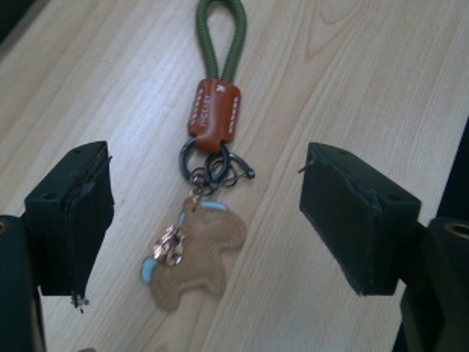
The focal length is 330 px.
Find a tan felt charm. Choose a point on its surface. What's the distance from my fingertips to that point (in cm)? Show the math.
Where the fingertips would meet: pixel (201, 155), depth ~ 10.8 cm
Tan felt charm: pixel (211, 226), depth ~ 16.8 cm
Ahead = object depth - fingertip depth = 16.8 - 10.8 = 6.0 cm
Right of the fingertips ~ 0.8 cm
Down from the fingertips ~ 3.3 cm
Straight-line distance = sqrt(ahead**2 + right**2 + down**2) = sqrt(6.0**2 + 0.8**2 + 3.3**2) = 6.9 cm
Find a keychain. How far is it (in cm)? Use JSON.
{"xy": [182, 266], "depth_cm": 16.4}
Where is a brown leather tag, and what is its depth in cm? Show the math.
Location: (216, 103)
Edges: (205, 151), (223, 82)
Span in pixels = sqrt((223 - 205)**2 + (151 - 82)**2) = 71 px
Real span ~ 4.0 cm
Distance from the camera = focal length * real span / span in pixels = 330 * 4.0 / 71 = 18.6 cm
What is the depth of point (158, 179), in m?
0.180
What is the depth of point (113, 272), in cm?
16.7
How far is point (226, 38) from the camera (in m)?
0.203
